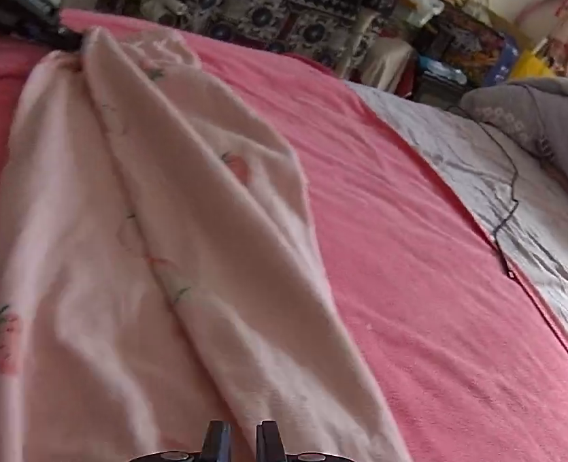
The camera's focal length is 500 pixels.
> dist the point at <88, 192> to the point at <88, 160> in cm?
They're about 3.4 cm apart.
> Guess how far the point at <43, 211> is from the lens. I need it in cm.
The camera is 25.0 cm from the point at <43, 211>.
> How far is the point at <62, 333> from me, looking through this camera in cm?
It's 20.6 cm away.
> Which is the closer of the two, the point at <88, 192> or the point at <518, 169>?
the point at <88, 192>
> Which has the lower depth value, the point at <47, 199> or the point at <407, 71>?
That would be the point at <47, 199>.
> What distance is there between the point at <47, 199> and the point at <407, 71> in cm?
Close to 185.7 cm.
